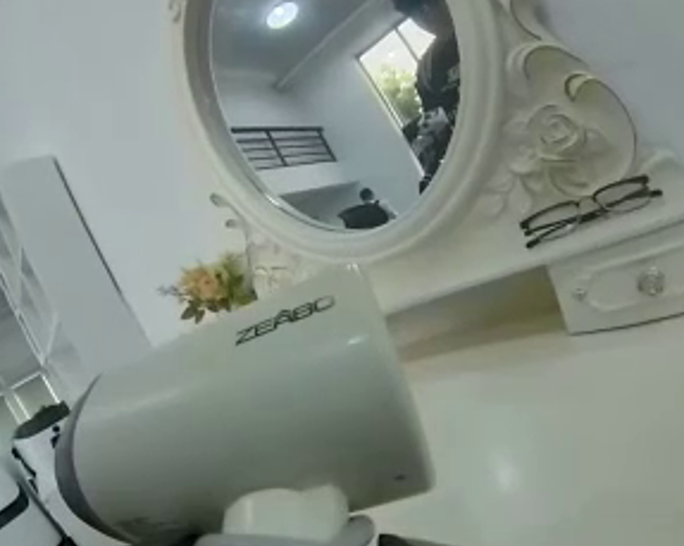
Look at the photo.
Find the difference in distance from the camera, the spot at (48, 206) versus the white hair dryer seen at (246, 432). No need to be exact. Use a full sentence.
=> Along the viewing axis, the spot at (48, 206) lies beyond the white hair dryer seen at (246, 432) by 103 centimetres.
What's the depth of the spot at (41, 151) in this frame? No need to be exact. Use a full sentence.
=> By my estimate, the spot at (41, 151) is 124 centimetres from the camera.
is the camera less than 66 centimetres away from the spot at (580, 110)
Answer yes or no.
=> yes
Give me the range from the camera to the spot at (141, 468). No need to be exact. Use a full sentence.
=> Measured from the camera, the spot at (141, 468) is 8 centimetres away.
